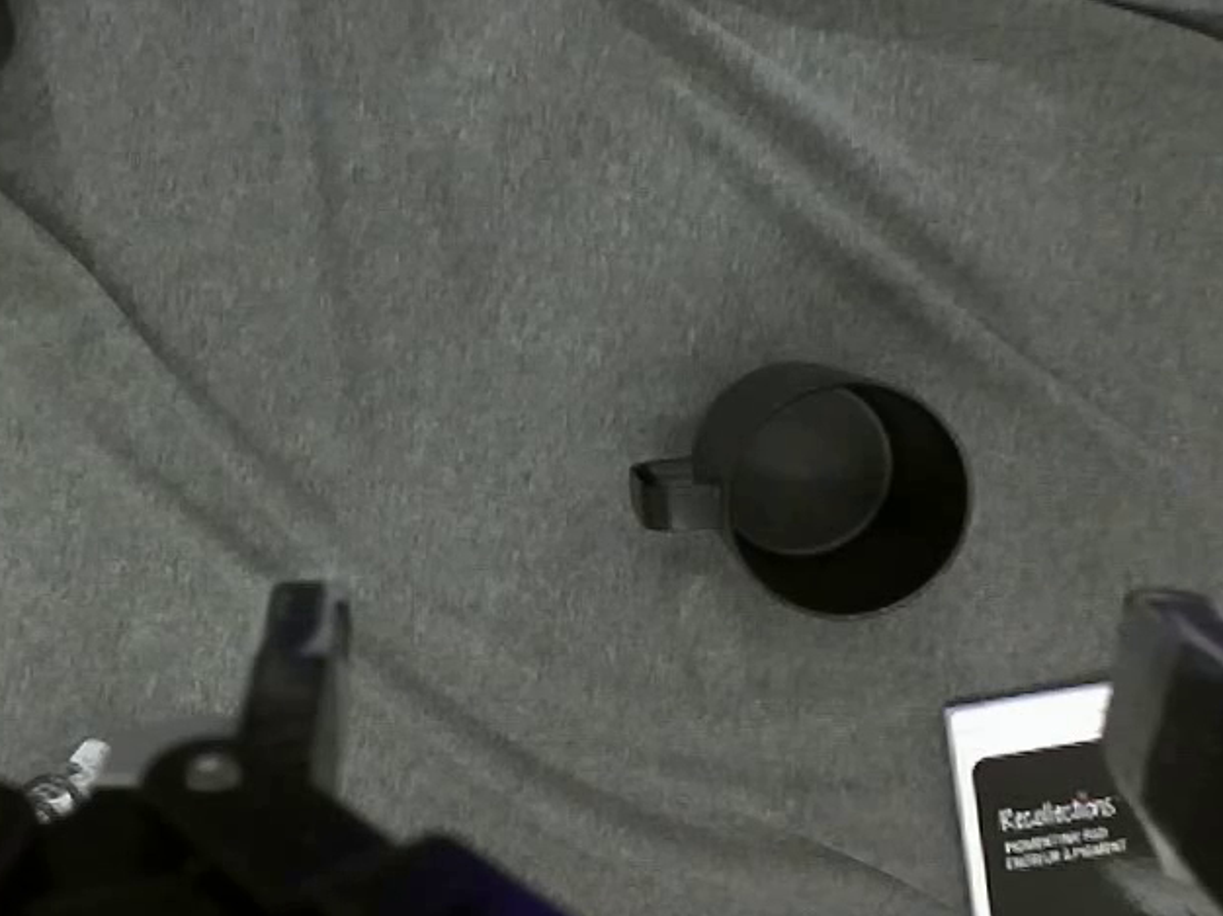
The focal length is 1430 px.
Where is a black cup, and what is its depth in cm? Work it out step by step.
Position in the image: (825, 473)
Opposite edges: (702, 421), (951, 556)
Size in the image = √((951 − 702)² + (556 − 421)²) = 283 px
Actual size ≈ 10.7 cm
Distance from the camera = focal length × actual size / size in the image = 1430 × 10.7 / 283 = 54.1 cm
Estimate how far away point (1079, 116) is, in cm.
55.8
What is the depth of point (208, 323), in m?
0.58
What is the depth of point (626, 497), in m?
0.59
